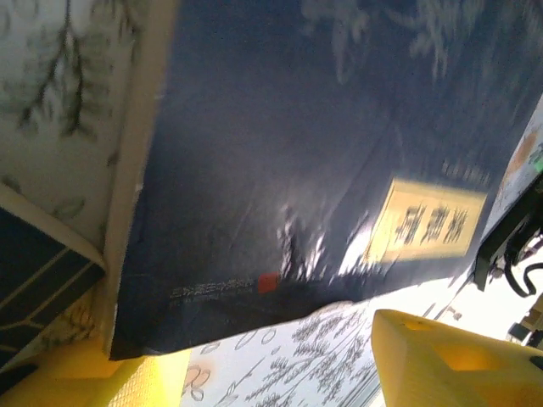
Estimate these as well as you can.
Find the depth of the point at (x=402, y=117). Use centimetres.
About 9.8 cm.
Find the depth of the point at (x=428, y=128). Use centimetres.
About 10.9 cm.
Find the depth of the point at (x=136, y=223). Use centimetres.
About 6.1 cm.
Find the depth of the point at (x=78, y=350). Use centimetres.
About 7.0 cm.
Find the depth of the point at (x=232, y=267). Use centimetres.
About 7.9 cm.
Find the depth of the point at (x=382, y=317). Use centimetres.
About 8.5 cm.
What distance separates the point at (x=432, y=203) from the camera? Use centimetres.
About 13.0 cm from the camera.
